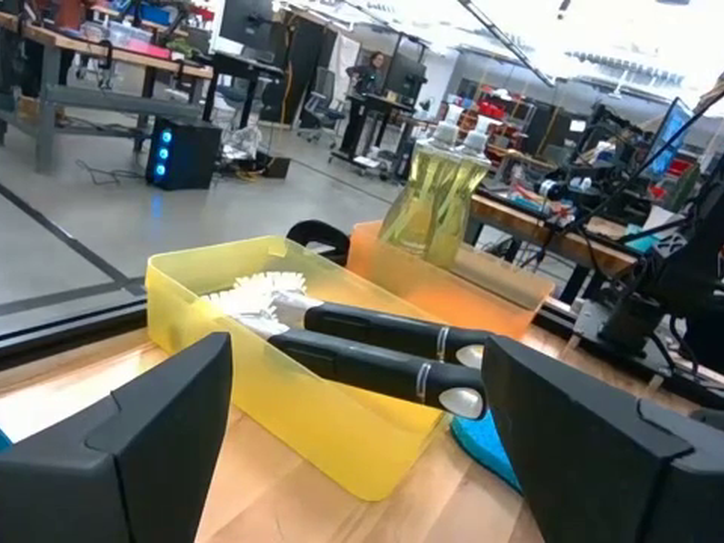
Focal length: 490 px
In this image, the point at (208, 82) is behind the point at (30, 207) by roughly 1.24 meters.
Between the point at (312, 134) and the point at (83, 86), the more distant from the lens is the point at (312, 134).
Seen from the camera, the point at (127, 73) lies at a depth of 3.38 meters.
